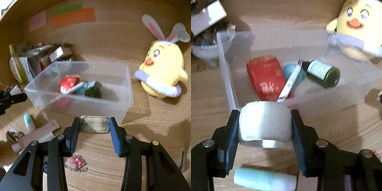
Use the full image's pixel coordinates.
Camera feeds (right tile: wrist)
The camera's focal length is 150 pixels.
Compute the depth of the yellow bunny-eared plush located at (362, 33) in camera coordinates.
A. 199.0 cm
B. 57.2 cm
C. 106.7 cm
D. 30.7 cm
D
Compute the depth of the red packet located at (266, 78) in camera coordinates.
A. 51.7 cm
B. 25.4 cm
B
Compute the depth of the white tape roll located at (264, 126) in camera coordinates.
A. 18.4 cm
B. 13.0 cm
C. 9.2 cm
C
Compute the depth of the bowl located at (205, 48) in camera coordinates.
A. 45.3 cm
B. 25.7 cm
B
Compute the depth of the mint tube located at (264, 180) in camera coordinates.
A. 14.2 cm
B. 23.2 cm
A
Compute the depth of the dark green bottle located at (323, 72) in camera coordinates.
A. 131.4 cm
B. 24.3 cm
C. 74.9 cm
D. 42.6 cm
B
